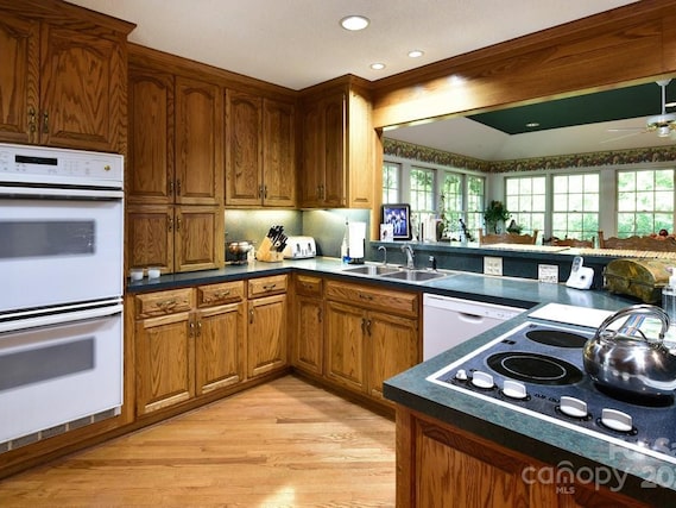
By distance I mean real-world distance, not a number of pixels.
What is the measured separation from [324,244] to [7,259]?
96.3 inches

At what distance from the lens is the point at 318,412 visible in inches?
110

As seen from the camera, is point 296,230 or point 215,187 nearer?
point 215,187

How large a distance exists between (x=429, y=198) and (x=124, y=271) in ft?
17.3

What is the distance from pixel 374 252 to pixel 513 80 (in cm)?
161

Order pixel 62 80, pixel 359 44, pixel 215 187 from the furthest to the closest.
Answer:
1. pixel 215 187
2. pixel 359 44
3. pixel 62 80

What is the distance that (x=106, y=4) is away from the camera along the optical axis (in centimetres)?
219

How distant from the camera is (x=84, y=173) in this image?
7.35 ft

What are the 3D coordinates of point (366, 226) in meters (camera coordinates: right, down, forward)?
(0.25, -0.23, 3.56)

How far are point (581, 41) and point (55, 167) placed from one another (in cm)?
289

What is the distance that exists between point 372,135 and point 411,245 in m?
1.01

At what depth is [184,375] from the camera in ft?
9.02

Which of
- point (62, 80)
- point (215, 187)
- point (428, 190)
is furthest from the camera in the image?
point (428, 190)

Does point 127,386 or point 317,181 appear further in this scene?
point 317,181

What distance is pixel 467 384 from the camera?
98cm

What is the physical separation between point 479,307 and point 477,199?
22.2ft

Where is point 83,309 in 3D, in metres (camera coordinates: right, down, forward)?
(-1.34, 0.29, 2.25)

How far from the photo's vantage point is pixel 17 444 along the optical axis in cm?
210

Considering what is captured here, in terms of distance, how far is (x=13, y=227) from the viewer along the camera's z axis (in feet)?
6.66

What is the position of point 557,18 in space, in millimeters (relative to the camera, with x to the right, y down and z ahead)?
(1197, -1280, 2227)

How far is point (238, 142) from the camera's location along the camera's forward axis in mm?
3321

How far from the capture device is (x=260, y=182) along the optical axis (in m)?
3.49

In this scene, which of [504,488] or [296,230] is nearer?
[504,488]
